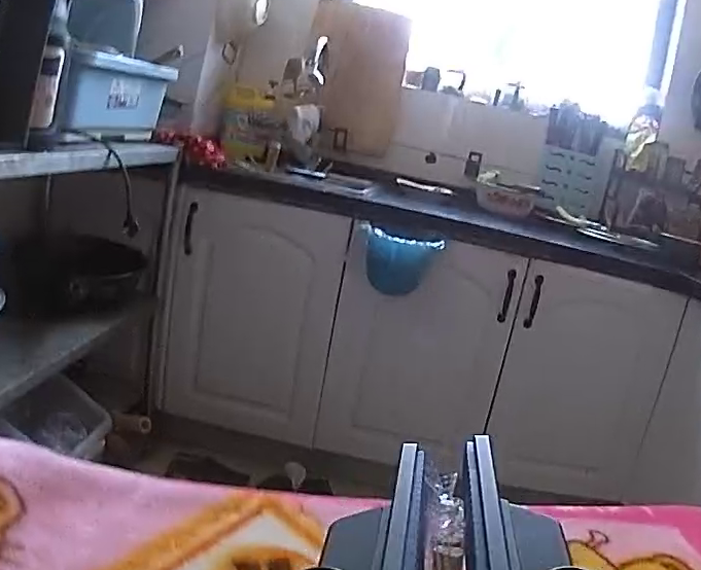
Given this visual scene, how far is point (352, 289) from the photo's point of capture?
1455mm

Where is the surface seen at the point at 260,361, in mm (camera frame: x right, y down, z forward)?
(-219, 183, 1525)

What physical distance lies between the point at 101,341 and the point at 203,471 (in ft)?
1.572

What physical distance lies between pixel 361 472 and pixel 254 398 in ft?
1.073

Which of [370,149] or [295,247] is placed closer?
[295,247]

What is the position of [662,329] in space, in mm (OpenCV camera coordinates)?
(744, 103, 1391)

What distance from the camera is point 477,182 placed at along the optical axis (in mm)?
1786

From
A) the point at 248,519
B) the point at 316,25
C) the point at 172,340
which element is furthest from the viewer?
the point at 316,25

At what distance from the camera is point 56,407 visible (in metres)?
1.110

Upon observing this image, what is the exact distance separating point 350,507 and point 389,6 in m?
1.794

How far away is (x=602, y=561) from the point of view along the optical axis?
1.602 ft

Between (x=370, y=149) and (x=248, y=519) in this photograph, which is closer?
(x=248, y=519)

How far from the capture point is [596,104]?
1.895 m

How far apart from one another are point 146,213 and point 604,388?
1.171 m

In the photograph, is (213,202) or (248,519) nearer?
(248,519)

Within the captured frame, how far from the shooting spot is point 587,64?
1.900 meters

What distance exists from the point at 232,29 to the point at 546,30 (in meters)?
0.999

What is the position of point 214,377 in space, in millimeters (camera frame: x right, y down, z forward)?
(-342, 225, 1551)

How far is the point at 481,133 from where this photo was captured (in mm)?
1902

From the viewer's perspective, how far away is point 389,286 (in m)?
1.386

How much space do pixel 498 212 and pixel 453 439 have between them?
0.632 meters

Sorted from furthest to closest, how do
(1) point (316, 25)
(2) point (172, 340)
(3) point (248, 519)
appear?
1. (1) point (316, 25)
2. (2) point (172, 340)
3. (3) point (248, 519)

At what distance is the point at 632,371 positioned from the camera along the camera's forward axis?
55.82 inches
